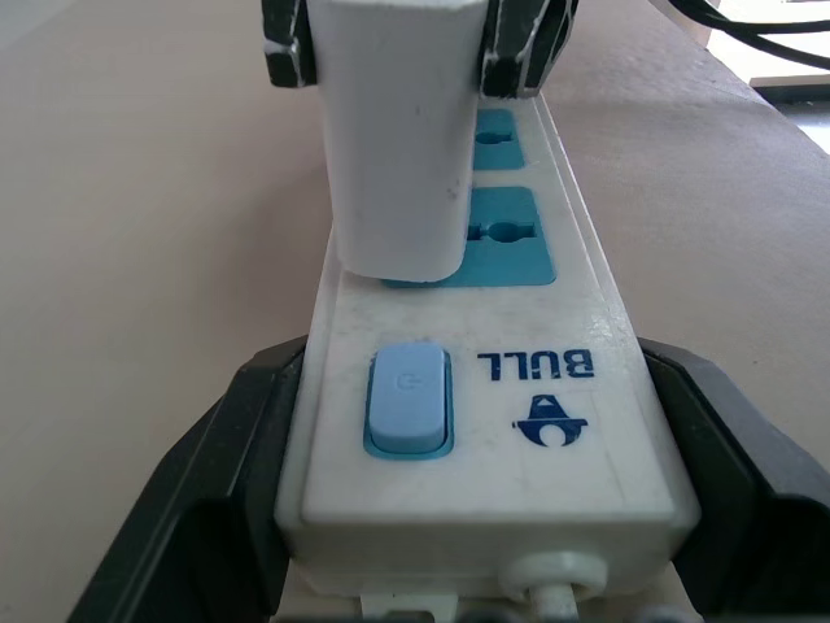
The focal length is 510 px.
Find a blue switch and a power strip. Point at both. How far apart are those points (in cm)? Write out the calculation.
Blue switch: at (410, 400), depth ≈ 7.4 cm
Power strip: at (519, 390), depth ≈ 7.7 cm
Offset in the image plane ≈ 1.6 cm
Depth offset = 7.7 − 7.4 = 0.3 cm
Distance = √(offset in the image plane² + depth offset²) = √(1.6² + 0.3²) = 1.6 cm
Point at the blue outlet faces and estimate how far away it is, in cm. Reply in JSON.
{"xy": [499, 240], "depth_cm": 11.0}
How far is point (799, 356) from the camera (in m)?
0.122
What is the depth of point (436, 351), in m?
0.080
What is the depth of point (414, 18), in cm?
6.1
